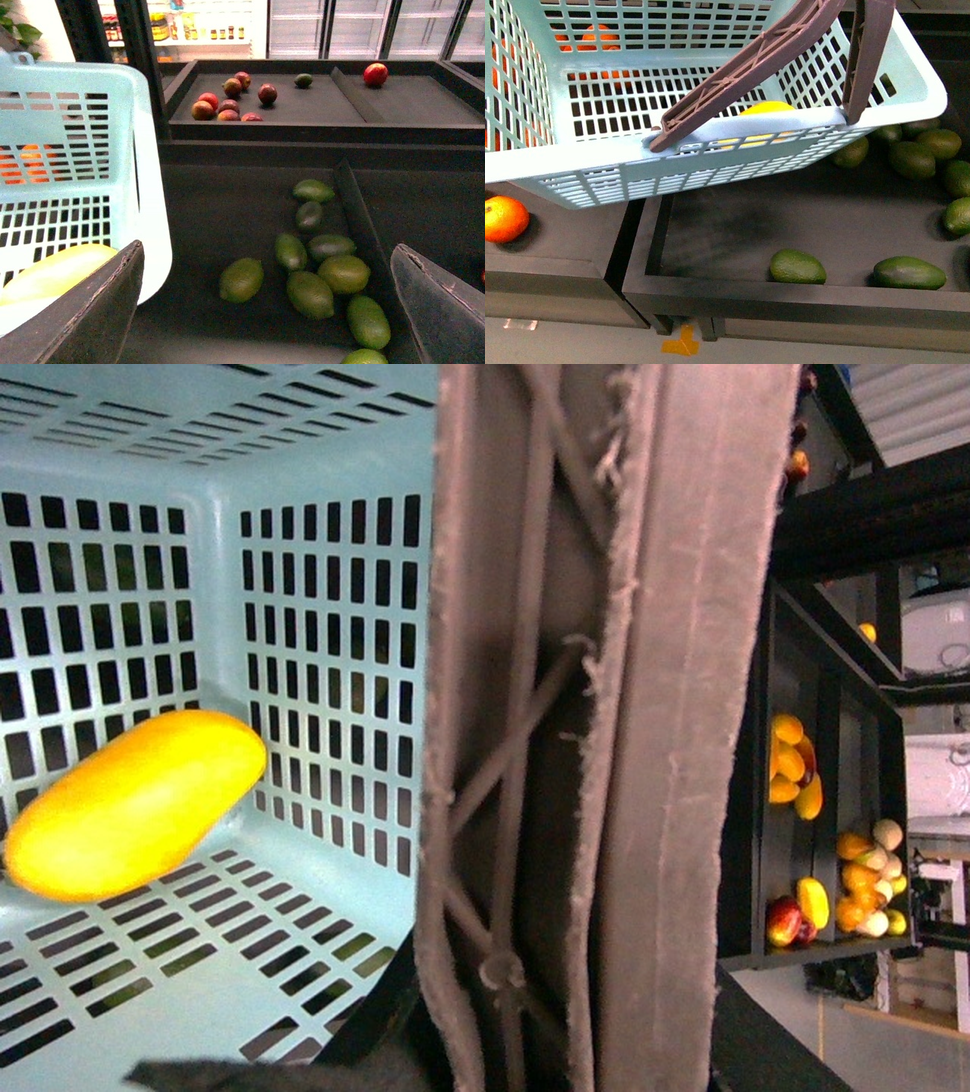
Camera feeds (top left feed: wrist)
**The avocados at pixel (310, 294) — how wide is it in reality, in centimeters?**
6.7 centimeters

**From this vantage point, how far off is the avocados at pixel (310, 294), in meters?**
0.475 meters

